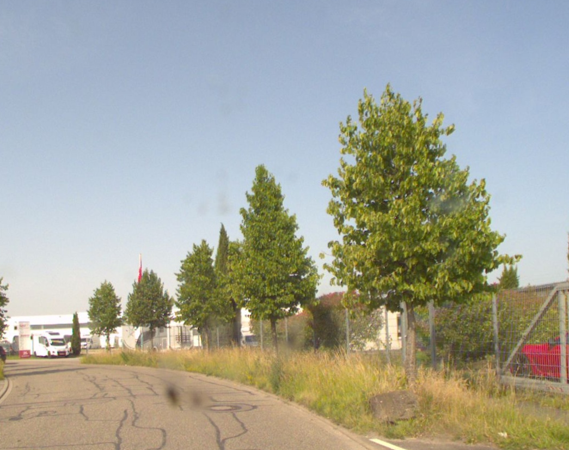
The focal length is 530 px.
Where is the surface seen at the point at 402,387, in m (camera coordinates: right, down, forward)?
(1.93, 2.69, 9.00)

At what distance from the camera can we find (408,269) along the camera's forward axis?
9242 mm

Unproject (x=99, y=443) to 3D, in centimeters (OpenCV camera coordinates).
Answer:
(-261, 302, 681)

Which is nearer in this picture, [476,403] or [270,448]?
[270,448]

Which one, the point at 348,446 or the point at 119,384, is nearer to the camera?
the point at 348,446

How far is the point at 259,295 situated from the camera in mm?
15515

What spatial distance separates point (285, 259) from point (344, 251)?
757cm

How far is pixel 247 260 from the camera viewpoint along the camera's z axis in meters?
16.0

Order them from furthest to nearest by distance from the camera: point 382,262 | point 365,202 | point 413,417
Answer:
point 365,202
point 382,262
point 413,417

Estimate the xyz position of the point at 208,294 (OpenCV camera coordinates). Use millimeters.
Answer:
(-3441, 2988, 23282)

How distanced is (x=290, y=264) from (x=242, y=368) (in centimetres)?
360

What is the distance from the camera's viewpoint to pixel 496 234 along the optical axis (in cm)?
851

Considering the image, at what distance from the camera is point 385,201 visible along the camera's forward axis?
9.58m

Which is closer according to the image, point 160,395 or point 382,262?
point 382,262

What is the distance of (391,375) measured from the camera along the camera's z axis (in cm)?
964

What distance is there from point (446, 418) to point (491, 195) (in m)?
3.28

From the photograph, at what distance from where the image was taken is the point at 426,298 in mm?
9100

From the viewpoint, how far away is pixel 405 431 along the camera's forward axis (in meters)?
7.27

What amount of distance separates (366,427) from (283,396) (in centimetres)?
437

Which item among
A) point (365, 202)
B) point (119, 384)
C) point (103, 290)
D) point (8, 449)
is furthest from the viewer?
point (103, 290)

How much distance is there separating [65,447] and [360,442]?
4030 mm

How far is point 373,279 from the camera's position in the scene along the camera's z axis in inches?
386

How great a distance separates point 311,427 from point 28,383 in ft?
45.2
